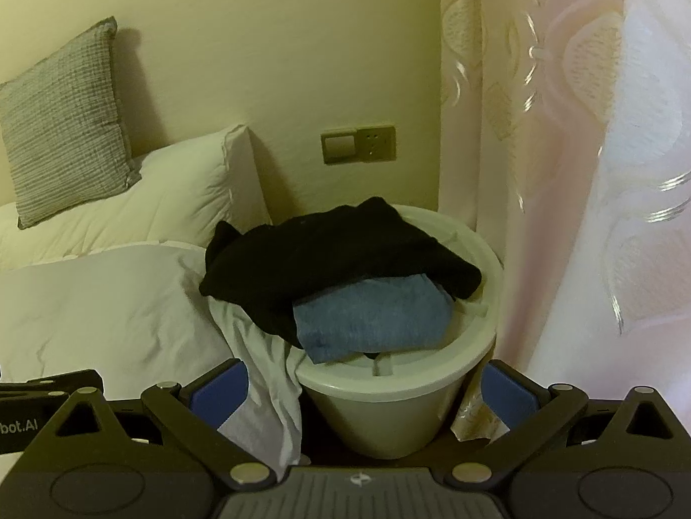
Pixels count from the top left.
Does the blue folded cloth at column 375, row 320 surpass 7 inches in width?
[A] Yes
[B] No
B
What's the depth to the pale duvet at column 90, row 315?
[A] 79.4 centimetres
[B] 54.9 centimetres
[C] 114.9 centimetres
B
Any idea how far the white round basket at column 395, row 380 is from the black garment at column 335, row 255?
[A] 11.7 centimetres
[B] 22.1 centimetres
B
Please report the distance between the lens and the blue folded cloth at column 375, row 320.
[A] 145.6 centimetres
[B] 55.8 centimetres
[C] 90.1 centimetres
B
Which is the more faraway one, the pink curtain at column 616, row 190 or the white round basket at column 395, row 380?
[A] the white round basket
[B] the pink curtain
A
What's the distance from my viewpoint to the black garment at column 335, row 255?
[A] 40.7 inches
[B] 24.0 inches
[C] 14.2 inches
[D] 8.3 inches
B
